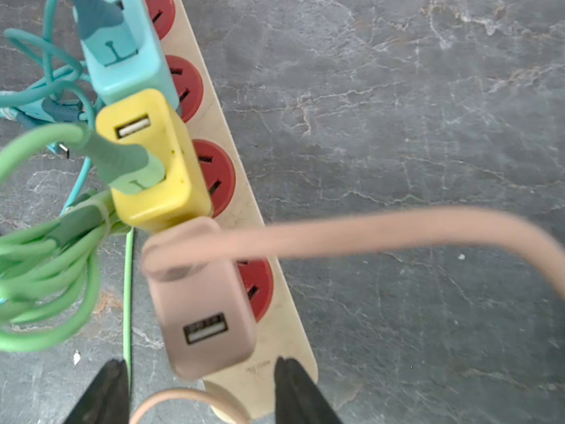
What depth does the camera see the spot at pixel (96, 75) at? 10.9 cm
Does the camera see the spot at pixel (481, 1) from a shorter distance than the spot at pixel (155, 252)? (yes/no) no
Looking at this photo, what's the depth of the spot at pixel (513, 413)? 18.9 cm
What is the distance between the camera and the spot at pixel (471, 98)? 21.0 cm
Is the spot at pixel (561, 321) at less than 9.6 cm from the camera? (yes/no) no
Work out how far the spot at pixel (470, 245) is from the camera's viewpoint. 19.8 cm
